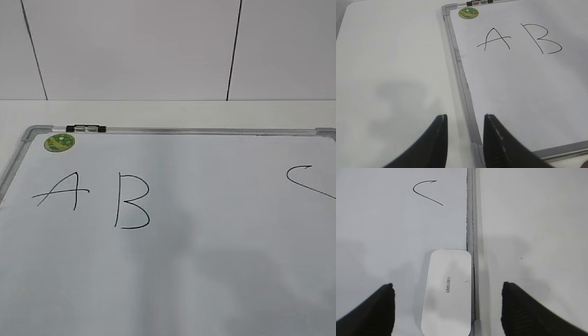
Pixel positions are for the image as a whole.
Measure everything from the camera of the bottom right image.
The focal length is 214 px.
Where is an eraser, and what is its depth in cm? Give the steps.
Location: (447, 296)
Edge pixels: (424, 293), (470, 296)
Size in the image = sqrt((470 - 424)**2 + (296 - 293)**2) = 46 px
Real size ~ 6.1 cm
Distance = focal length * real size / size in the image = 214 * 6.1 / 46 = 28.4 cm
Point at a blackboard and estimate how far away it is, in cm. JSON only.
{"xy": [470, 221], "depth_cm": 40.0}
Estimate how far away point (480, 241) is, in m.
0.379
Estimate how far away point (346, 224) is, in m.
0.401
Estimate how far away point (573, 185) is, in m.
0.456
